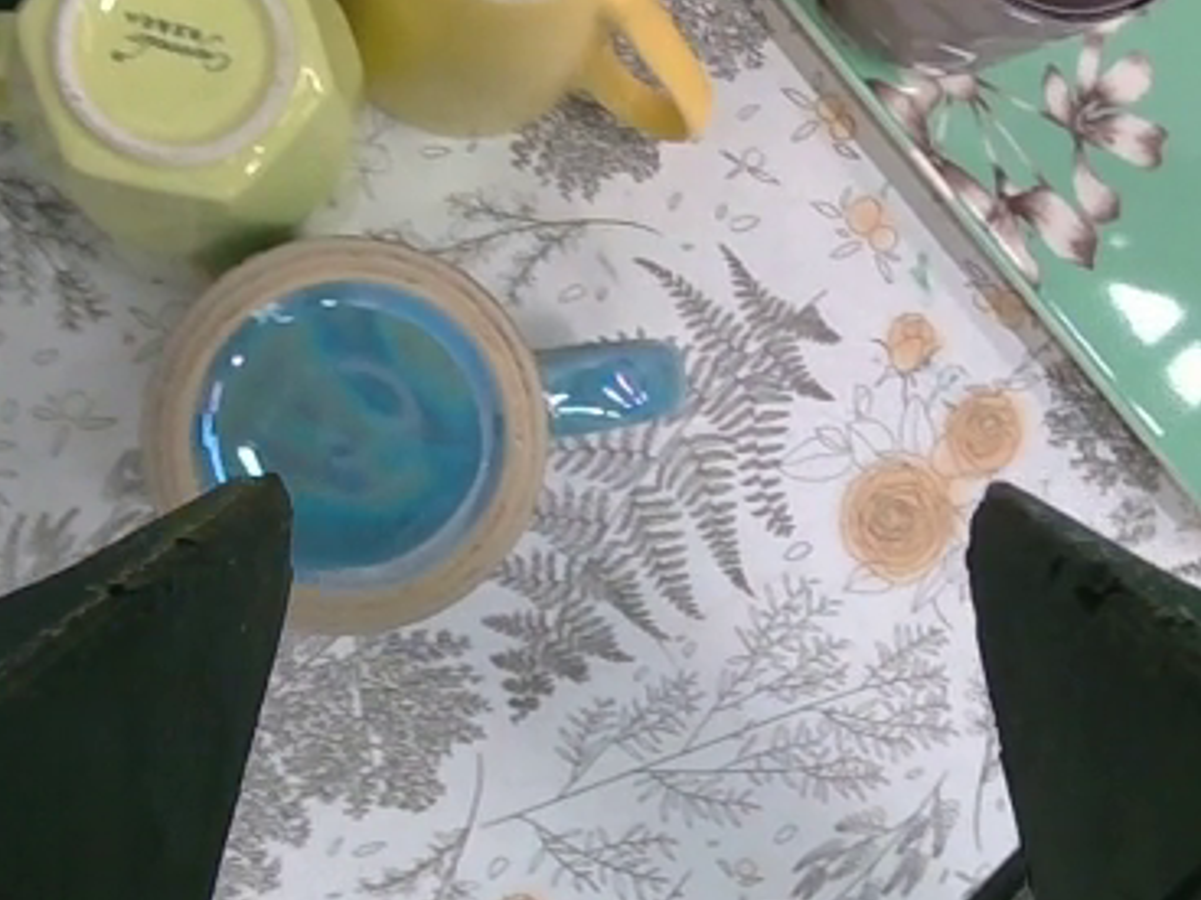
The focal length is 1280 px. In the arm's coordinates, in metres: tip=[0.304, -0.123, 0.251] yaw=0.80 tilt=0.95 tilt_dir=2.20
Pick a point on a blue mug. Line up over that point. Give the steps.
Blue mug: pixel (347, 366)
Where the gripper would land: (494, 475)
Error right in the picture ≈ -0.031 m
Error up in the picture ≈ 0.022 m
Picture right, in the arm's axes = (cos(yaw), sin(yaw)) = (cos(0.80), sin(0.80)) = (0.697, 0.717)
Picture up, in the arm's axes = (-sin(yaw), cos(yaw)) = (-0.717, 0.697)
Move = error right · picture right + error up · picture up = -0.031 · (0.697, 0.717) + 0.022 · (-0.717, 0.697) = (-0.037, -0.007) m
Target = tip + move = (0.304, -0.123) + (-0.037, -0.007) = (0.267, -0.130) m
Distance to move = √((-0.037)² + (-0.007)²) = 0.038 m
Already lined up (within 0.02 m)? 0.038 ≥ 0.02, so no
